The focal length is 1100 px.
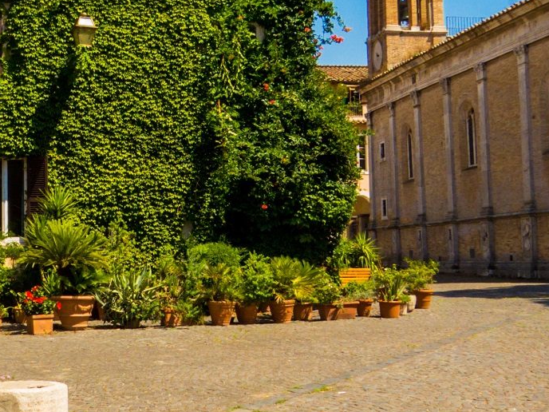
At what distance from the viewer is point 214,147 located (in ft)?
71.8

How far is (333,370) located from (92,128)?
10.0m

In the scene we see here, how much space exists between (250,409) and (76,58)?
1258cm

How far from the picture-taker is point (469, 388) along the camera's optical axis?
1135 centimetres

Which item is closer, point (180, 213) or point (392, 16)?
point (180, 213)

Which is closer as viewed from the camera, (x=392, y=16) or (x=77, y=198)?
(x=77, y=198)

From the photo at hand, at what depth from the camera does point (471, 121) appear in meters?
39.9

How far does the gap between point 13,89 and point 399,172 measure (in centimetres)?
2728

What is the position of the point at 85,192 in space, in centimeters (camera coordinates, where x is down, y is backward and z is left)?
(-25, -2114, 366)

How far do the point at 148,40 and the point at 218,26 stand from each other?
4.81 feet

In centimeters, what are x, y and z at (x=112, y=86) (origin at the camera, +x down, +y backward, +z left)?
(-235, -2142, 318)

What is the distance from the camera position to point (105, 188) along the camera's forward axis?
21.3m

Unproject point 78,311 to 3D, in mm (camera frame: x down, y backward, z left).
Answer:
(1705, -17622, 3156)

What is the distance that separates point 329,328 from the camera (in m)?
18.2

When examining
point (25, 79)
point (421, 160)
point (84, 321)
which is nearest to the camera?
point (84, 321)

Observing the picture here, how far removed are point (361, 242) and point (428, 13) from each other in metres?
27.5

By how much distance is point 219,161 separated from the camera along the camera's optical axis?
71.6 ft

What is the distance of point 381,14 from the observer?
49.1 meters

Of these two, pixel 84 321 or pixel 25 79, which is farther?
pixel 25 79

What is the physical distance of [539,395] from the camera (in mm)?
10923

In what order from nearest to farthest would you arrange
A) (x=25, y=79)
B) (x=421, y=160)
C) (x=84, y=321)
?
(x=84, y=321) < (x=25, y=79) < (x=421, y=160)

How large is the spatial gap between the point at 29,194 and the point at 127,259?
3083mm

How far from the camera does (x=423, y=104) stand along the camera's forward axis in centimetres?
4358
